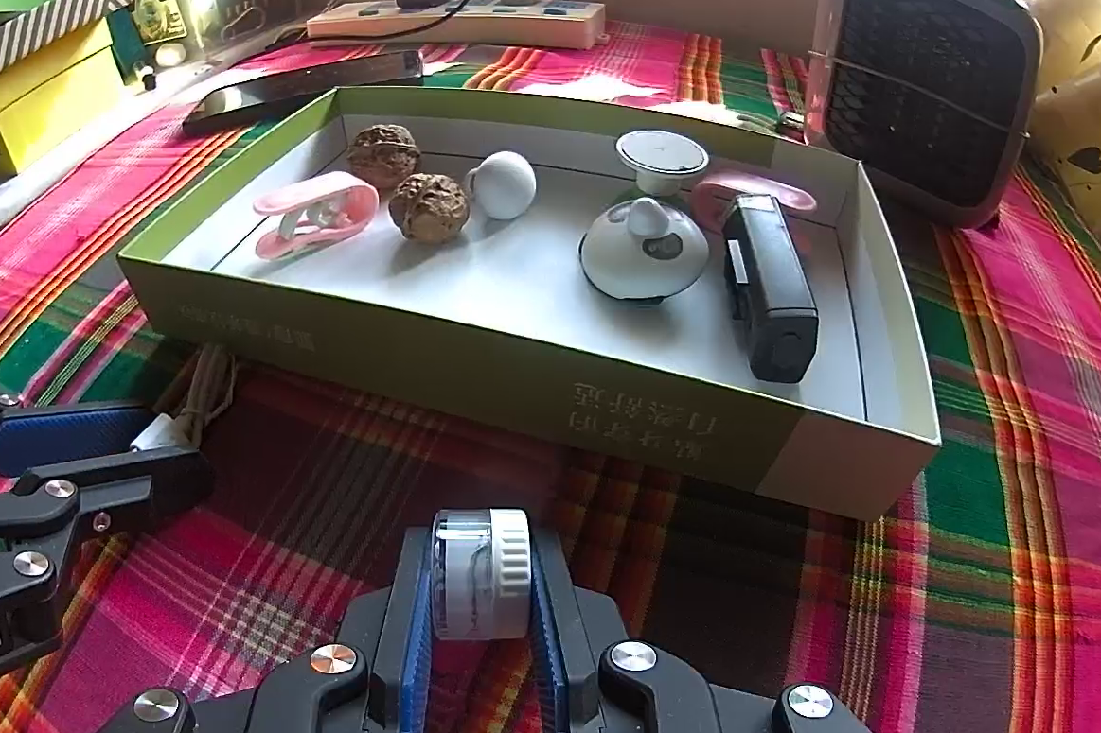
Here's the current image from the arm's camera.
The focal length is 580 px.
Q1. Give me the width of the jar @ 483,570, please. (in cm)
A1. 1.8 cm

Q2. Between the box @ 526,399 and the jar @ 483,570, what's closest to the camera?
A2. the jar

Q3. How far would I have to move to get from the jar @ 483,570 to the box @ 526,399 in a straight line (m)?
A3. 0.047 m

